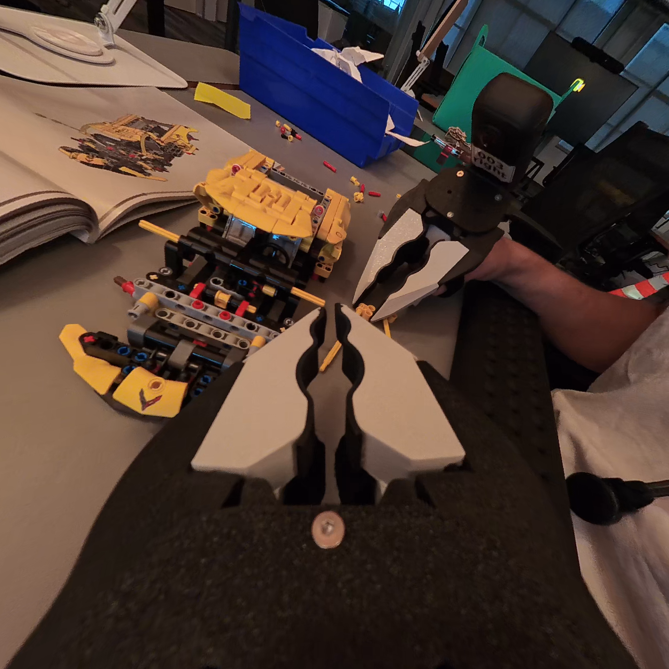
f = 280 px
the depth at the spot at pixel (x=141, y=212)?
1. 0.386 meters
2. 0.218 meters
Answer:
2
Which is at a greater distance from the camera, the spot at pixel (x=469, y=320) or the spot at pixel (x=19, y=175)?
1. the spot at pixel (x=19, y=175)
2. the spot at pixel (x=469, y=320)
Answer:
2
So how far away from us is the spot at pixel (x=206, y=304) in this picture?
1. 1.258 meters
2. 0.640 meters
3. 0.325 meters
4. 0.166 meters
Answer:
4
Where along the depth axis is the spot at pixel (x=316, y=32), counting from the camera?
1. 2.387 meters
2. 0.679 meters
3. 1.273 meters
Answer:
3
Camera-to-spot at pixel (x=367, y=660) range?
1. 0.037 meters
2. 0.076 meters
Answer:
1
